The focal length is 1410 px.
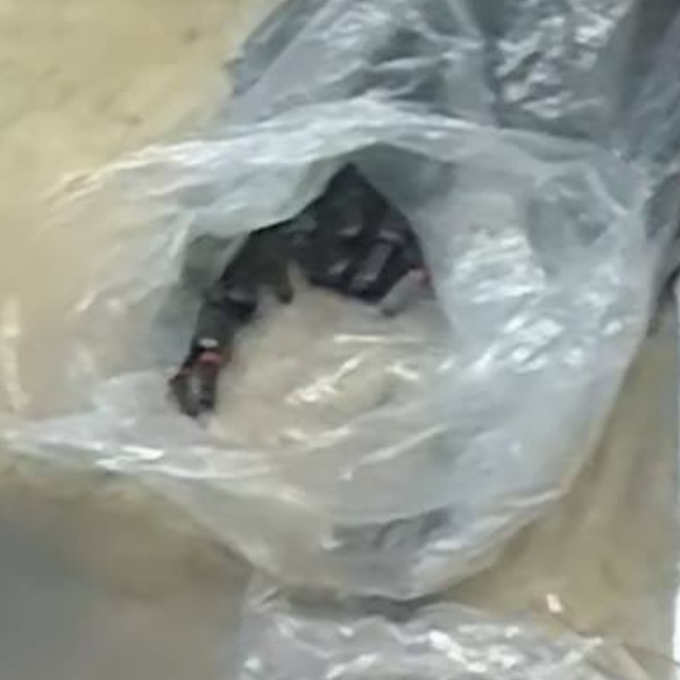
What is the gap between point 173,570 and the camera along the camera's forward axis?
0.446 meters

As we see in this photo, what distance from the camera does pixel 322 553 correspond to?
0.424 meters

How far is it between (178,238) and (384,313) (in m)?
0.089

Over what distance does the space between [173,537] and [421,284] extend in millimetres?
131

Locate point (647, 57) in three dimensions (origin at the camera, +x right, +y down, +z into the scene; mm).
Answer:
(115, -106, 517)

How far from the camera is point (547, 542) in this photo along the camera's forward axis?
0.447 metres

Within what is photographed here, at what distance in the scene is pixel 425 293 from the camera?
513 mm

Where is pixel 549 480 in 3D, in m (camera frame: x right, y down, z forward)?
(0.062, 0.041, 0.418)

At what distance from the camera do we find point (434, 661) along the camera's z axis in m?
0.399

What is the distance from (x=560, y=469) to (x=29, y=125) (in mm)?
301

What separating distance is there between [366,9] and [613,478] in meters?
0.188

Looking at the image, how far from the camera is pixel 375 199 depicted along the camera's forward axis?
55.4cm

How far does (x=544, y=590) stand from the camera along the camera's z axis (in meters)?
0.428

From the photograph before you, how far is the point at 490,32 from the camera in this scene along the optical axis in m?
0.528

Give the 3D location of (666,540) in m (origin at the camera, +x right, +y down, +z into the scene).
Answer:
(0.104, 0.063, 0.448)

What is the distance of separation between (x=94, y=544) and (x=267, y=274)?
128 millimetres

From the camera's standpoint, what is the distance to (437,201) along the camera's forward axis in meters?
0.517
